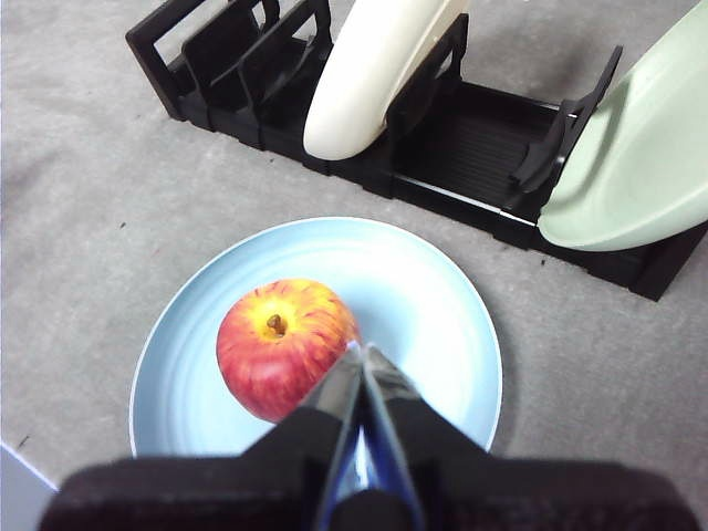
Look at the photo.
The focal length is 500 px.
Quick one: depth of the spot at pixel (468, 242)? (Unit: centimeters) 32.8 cm
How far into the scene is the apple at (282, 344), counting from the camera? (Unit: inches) 8.9 in
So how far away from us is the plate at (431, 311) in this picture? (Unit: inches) 11.7 in
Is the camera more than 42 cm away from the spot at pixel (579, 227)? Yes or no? no
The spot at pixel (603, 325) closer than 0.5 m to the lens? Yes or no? yes
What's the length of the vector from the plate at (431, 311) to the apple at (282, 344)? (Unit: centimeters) 10.6 cm
